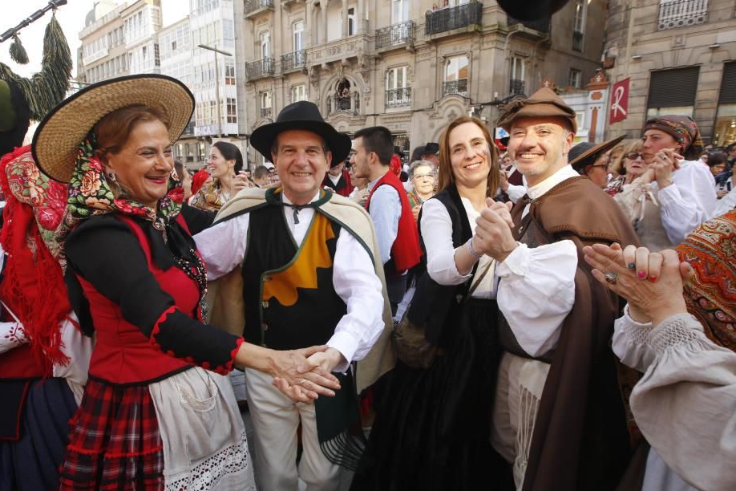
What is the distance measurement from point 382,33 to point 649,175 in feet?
63.2

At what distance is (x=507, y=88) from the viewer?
55.6 feet

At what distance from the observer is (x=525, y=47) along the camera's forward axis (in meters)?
17.3

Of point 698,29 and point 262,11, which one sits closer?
point 698,29

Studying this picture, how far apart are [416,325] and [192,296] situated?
1126 millimetres

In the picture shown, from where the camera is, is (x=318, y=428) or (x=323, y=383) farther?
(x=318, y=428)

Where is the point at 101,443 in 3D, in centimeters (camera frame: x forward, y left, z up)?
(156, 107, -79)

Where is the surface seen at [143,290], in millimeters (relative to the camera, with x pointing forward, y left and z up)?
(1365, 793, -159)

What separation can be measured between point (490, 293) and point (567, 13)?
2146 centimetres

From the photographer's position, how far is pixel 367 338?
190 centimetres

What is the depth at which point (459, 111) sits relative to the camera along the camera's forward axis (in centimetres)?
1707

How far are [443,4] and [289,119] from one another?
19084mm

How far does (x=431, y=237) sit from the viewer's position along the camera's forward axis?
212 cm

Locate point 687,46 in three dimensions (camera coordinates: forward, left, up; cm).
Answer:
(1144, -920, 575)

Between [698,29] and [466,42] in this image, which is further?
[466,42]

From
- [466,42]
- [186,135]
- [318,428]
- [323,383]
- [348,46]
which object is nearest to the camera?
[323,383]

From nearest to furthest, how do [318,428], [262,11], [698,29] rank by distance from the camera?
[318,428]
[698,29]
[262,11]

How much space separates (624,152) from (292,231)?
4585mm

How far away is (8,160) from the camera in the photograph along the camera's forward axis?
67.6 inches

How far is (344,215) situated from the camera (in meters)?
2.23

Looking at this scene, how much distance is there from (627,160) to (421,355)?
12.1ft

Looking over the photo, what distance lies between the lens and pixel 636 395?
3.73 feet

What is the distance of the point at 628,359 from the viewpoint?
1.38 metres
